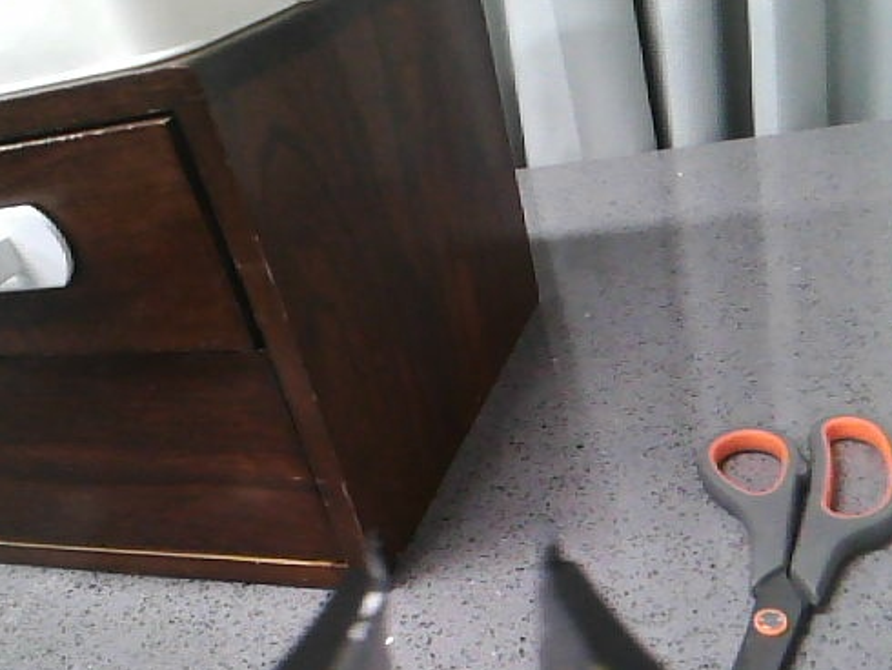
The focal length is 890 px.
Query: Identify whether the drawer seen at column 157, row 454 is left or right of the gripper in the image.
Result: left
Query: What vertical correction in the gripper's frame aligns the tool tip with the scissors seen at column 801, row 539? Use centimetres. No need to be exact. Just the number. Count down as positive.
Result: 9
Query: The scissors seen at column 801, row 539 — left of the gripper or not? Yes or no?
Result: no
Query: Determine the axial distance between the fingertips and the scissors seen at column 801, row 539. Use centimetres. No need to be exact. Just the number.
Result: 18
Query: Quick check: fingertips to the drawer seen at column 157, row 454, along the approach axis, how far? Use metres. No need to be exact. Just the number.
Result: 0.22
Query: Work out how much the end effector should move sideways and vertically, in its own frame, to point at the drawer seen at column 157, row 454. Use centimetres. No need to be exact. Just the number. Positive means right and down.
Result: -12, 8
